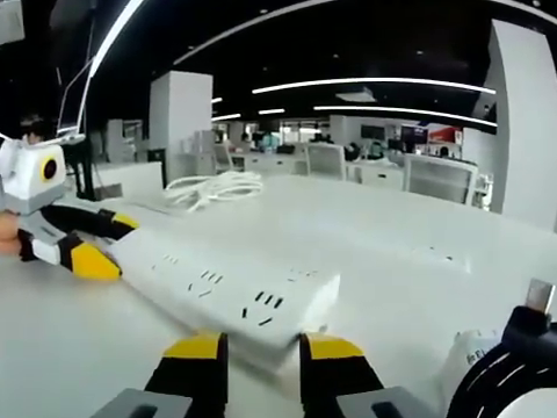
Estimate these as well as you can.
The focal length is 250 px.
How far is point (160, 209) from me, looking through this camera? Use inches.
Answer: 16.6
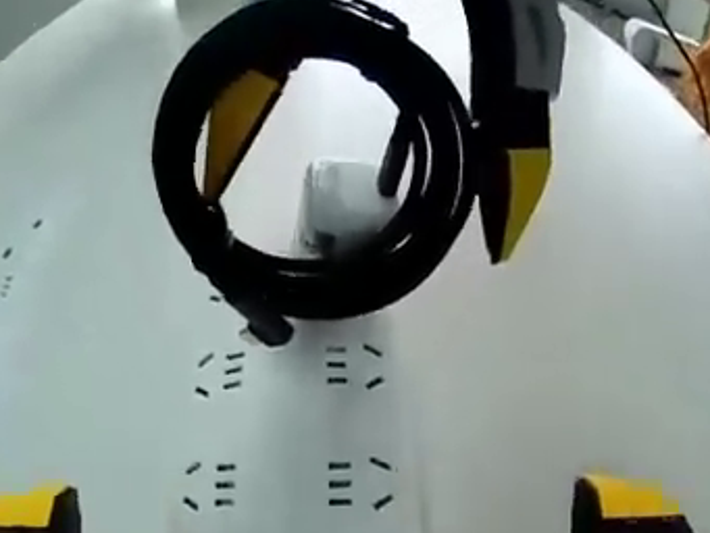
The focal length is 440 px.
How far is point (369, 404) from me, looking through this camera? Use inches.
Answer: 6.1
